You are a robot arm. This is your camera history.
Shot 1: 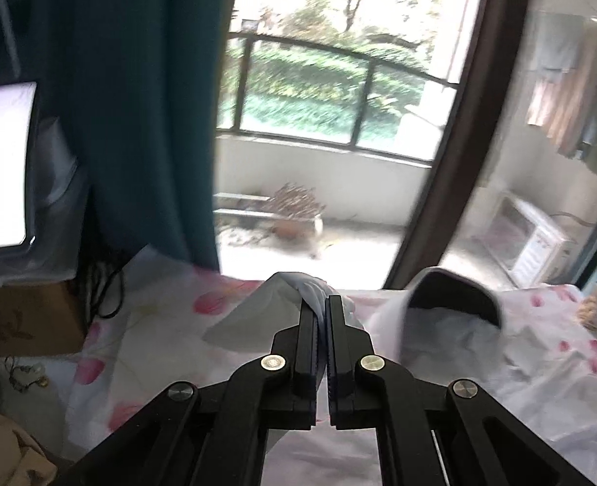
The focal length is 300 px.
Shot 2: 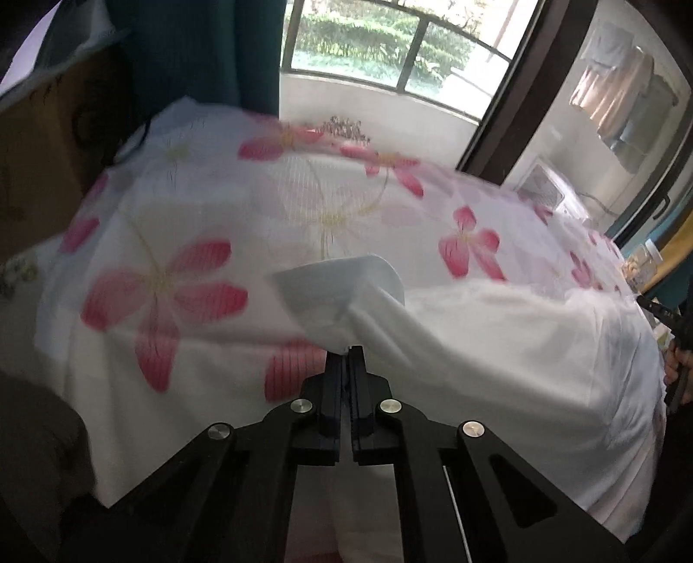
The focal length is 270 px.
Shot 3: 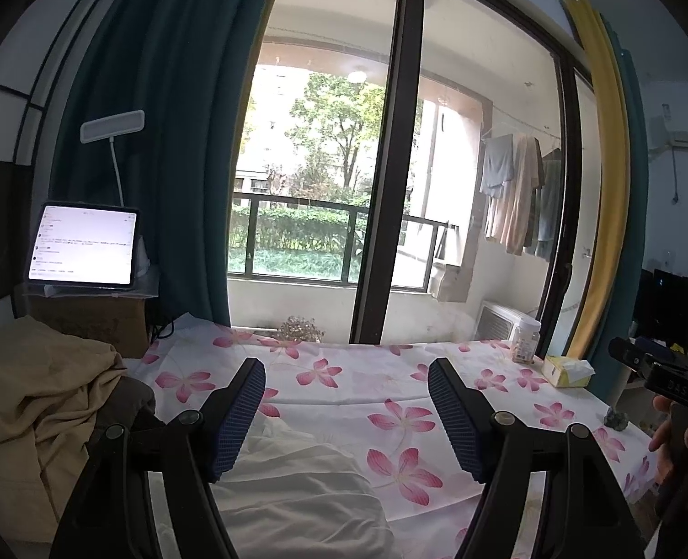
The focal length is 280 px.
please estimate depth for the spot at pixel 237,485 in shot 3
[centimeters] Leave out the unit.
18.8

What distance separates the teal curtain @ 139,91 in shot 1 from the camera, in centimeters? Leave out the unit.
20.4

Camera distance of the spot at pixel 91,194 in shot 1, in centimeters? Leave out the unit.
28.7

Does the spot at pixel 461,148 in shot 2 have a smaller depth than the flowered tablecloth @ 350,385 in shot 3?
no

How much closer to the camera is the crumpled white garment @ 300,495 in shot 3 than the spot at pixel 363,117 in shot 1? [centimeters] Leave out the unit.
154.8

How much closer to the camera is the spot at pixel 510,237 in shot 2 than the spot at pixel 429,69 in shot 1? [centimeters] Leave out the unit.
132.1

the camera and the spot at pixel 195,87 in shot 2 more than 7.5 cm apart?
yes

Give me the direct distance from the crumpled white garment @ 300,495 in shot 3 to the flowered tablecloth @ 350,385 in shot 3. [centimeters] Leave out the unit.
31.5

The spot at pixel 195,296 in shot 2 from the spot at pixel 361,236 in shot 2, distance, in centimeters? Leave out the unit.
12.1

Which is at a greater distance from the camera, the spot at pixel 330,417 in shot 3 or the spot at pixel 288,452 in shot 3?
spot at pixel 330,417 in shot 3

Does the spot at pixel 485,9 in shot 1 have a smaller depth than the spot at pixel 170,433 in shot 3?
no

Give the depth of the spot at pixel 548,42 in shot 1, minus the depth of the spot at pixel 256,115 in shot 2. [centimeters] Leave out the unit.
61.5

